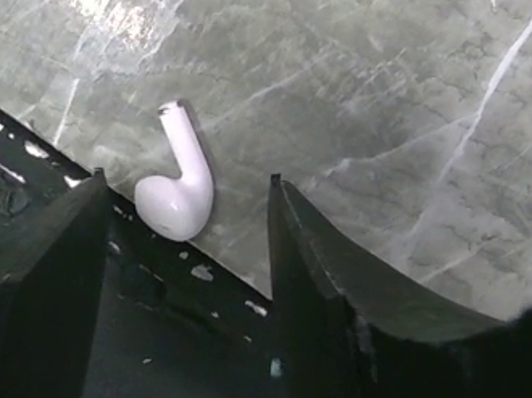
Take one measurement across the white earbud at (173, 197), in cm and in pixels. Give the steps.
True span ~ 2.6 cm
Edges: (162, 234), (195, 130)
Apparent span = sqrt((195 - 162)**2 + (234 - 130)**2) = 109 px
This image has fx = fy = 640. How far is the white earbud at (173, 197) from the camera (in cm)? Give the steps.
Distance from the camera = focal length * true span / apparent span = 640 * 2.6 / 109 = 15.3 cm
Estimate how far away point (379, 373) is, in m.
0.05
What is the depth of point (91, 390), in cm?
16.9
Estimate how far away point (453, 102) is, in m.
0.14
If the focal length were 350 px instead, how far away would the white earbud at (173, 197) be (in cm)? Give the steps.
Distance from the camera = focal length * true span / apparent span = 350 * 2.6 / 109 = 8.3 cm
